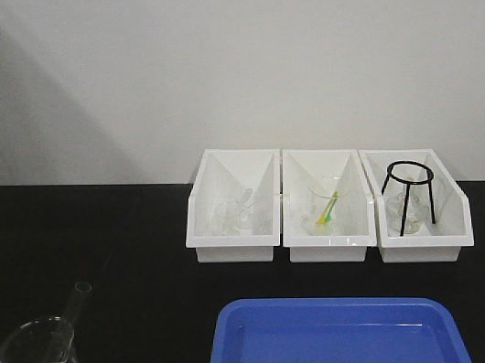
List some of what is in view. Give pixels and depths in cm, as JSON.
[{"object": "yellow green dropper", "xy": [325, 218], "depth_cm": 86.0}, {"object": "glass beaker in middle bin", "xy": [326, 198], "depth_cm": 94.3}, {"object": "glassware in left bin", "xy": [238, 218], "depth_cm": 88.0}, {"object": "glass flask in right bin", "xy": [418, 224], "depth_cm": 86.9}, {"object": "black wire tripod stand", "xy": [390, 176], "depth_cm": 92.7}]
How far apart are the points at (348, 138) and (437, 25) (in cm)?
29.4
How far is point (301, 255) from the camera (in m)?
0.771
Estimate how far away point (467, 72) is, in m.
0.937
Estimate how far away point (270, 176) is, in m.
0.943
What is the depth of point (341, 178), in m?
0.939
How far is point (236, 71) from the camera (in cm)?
91.8
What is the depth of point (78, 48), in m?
0.895
